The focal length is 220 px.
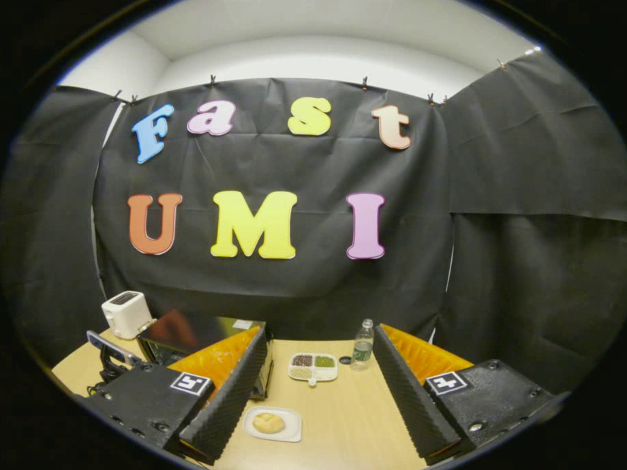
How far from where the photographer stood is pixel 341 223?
87.8 cm

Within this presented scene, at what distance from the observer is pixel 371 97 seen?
0.931m

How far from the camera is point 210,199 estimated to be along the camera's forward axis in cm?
83.0

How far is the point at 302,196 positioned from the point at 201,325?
659mm

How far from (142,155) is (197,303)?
2.829 ft

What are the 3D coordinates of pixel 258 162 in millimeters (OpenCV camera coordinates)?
(-231, -347, 857)

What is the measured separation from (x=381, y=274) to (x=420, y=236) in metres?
0.268

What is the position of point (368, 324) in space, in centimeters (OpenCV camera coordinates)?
(16.5, 30.7, 59.7)

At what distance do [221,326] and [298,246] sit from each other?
1.495 feet

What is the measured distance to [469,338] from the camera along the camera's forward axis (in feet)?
2.171

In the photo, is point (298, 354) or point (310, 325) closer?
point (298, 354)

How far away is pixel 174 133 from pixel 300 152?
2.156 ft

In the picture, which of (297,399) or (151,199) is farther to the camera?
(151,199)

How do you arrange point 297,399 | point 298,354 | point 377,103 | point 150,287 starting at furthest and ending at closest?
point 377,103 > point 150,287 > point 298,354 > point 297,399

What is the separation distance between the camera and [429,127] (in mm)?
929

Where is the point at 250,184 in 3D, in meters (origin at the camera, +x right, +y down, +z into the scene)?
(-0.259, -0.237, 0.854)

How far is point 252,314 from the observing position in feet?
2.743

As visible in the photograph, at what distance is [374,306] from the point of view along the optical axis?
0.892m

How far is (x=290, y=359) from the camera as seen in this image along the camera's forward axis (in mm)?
656

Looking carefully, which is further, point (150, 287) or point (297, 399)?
point (150, 287)

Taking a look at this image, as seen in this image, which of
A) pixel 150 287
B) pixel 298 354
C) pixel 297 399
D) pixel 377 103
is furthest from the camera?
pixel 377 103

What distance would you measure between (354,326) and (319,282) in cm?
28.9

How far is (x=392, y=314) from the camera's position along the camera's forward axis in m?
0.900
